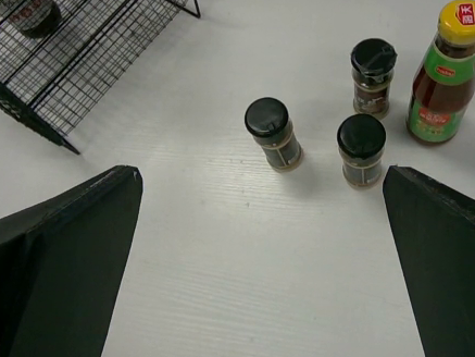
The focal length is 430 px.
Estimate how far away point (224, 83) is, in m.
0.541
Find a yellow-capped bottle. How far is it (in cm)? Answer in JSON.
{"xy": [446, 75], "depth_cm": 33.7}
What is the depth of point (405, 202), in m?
0.129
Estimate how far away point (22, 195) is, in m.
0.536
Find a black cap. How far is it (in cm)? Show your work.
Pixel: (362, 135)
Endpoints: (337, 136), (385, 136)
Size in the image = 385 - 337 = 48 px
Physical size ~ 4.0 cm
Distance from the camera = focal length * physical size / size in the image = 430 * 4.0 / 48 = 35.8 cm
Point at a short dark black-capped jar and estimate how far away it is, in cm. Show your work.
Pixel: (267, 122)
Endpoints: (256, 141), (291, 128)
Size in the image = sqrt((291 - 256)**2 + (141 - 128)**2) = 37 px
Physical size ~ 3.5 cm
Distance from the camera = focal length * physical size / size in the image = 430 * 3.5 / 37 = 40.7 cm
